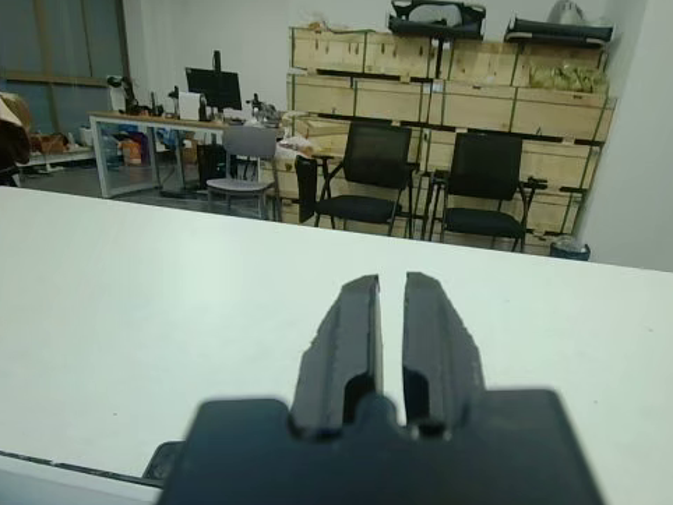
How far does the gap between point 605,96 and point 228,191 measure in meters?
2.54

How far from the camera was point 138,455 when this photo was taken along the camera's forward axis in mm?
227

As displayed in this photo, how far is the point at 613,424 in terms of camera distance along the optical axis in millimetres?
249

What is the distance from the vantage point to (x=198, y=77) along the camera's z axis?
13.893ft

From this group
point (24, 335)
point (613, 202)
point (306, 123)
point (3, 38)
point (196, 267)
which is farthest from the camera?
point (3, 38)

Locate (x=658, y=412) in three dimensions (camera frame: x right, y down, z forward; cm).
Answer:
(23.1, 11.4, 26.1)

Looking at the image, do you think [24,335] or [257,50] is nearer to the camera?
[24,335]

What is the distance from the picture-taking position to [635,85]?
2.42m

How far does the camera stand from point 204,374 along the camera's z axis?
0.981 feet

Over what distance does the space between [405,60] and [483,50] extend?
543 mm

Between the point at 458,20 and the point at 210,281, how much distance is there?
125.51 inches

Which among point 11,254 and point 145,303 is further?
point 11,254

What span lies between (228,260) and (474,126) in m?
2.82

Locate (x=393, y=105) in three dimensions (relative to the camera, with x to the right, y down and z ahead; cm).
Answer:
(41.6, -105.9, 311.3)

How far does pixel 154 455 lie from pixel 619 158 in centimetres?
311.2

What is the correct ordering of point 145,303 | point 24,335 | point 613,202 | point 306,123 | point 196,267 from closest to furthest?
1. point 24,335
2. point 145,303
3. point 196,267
4. point 613,202
5. point 306,123

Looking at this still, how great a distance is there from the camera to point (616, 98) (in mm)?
2555

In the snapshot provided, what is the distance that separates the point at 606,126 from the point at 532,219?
0.76 metres

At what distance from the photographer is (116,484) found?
180 millimetres

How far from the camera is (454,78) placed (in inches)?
118.75

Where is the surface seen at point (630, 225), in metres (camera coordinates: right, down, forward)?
(1.987, -0.197, 2.625)

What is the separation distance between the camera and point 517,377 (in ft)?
0.99

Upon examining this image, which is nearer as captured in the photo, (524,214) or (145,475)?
(145,475)
